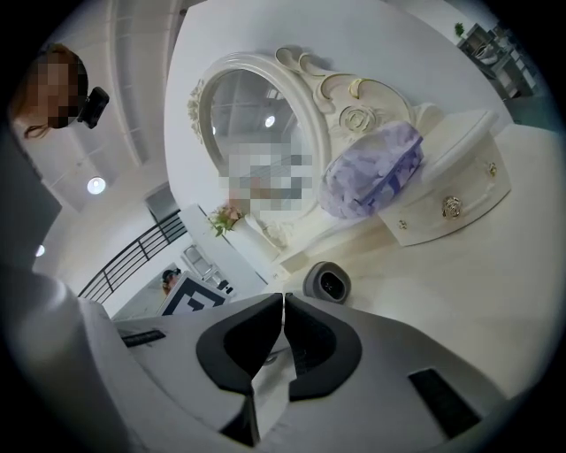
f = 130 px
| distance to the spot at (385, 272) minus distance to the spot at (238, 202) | -15.1 inches. |
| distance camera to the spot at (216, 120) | 18.2 inches. |
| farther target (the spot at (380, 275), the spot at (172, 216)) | The spot at (172, 216). |
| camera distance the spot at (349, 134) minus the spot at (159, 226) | -111.2 inches. |
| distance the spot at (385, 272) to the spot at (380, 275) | 0.3 inches. |
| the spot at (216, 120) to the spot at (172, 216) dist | 159.5 inches. |
